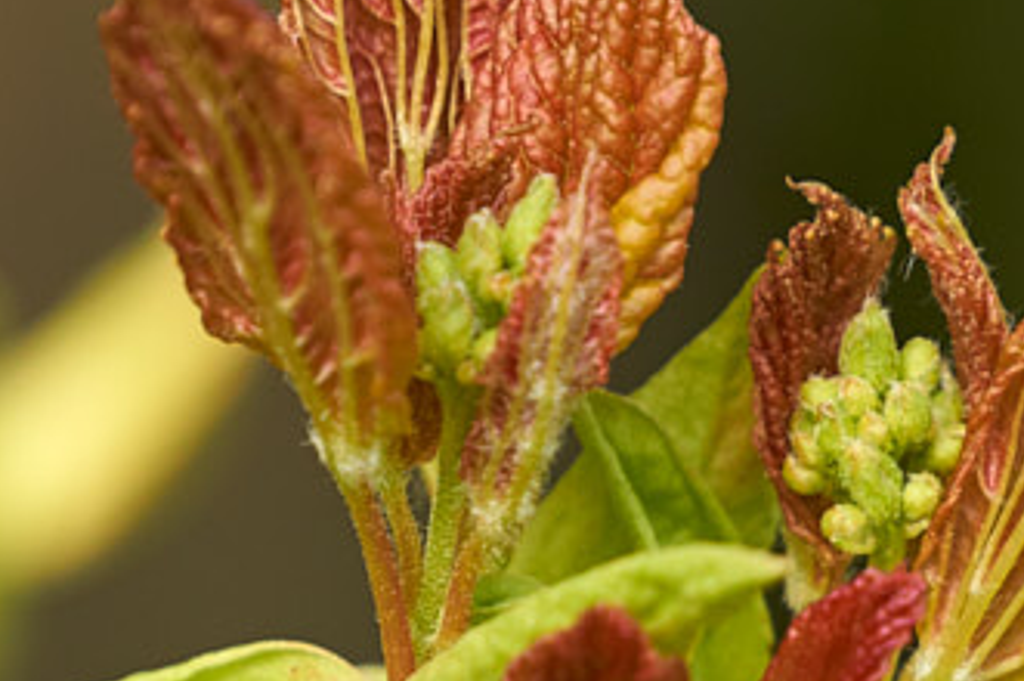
Question: How much does the flower bud cluster at (877,441) measure along its longest side? Tell me briefly.
Answer: close to 1.0 centimeters

Question: will need to grip the flower bud cluster at (877,441), how wide is it
Tell me briefly.
Answer: Probably around 0.7 centimeters.

